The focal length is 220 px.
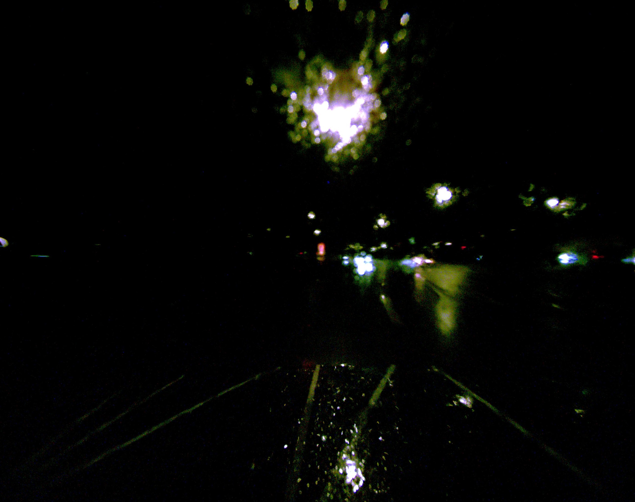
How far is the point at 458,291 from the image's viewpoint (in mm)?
9315

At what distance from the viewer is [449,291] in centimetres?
920

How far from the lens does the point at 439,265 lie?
26652 millimetres

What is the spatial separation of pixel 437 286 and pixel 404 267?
15285mm

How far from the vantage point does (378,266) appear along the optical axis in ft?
86.0

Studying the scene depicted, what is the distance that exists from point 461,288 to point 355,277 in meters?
6.24

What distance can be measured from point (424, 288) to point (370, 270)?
1088 cm

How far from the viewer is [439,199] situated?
1366 inches

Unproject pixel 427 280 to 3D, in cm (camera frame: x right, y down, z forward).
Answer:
(622, 156, 1269)

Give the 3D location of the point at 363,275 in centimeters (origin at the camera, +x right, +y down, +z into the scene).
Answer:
(313, 157, 1565)

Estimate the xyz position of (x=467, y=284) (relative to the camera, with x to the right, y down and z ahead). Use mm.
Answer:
(7419, 1554, 11097)

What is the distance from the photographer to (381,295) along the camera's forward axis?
8.47m

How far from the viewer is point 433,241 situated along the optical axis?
3570 centimetres

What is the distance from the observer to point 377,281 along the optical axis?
41.5 ft

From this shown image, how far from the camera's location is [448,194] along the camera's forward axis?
33539 mm
